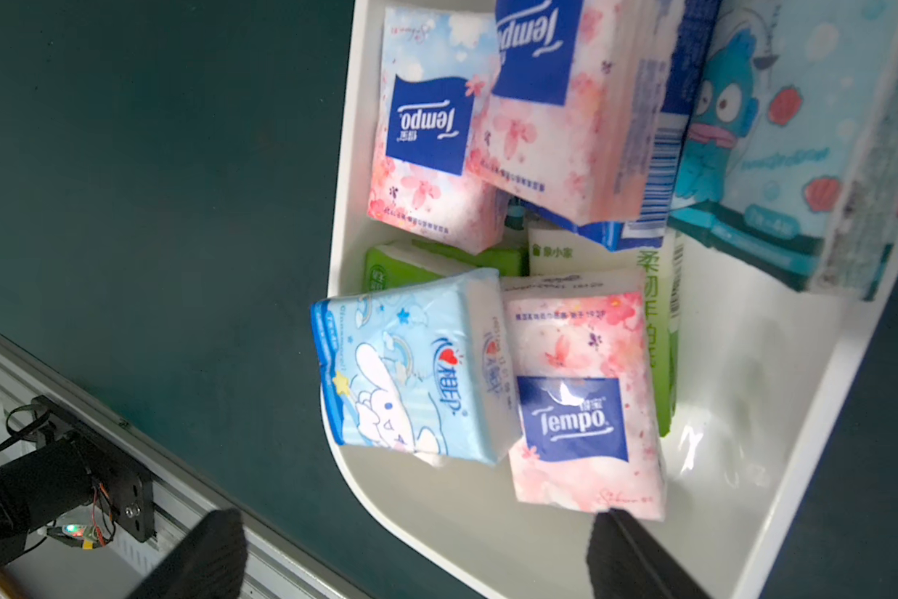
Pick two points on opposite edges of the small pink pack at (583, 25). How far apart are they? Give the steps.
Real span: about 4.6 cm
Edges: (495, 5), (674, 46)
Apparent span = sqrt((674 - 495)^2 + (46 - 5)^2) = 184 px
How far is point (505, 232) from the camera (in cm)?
20.3
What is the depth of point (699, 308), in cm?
19.5
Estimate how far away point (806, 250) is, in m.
0.11
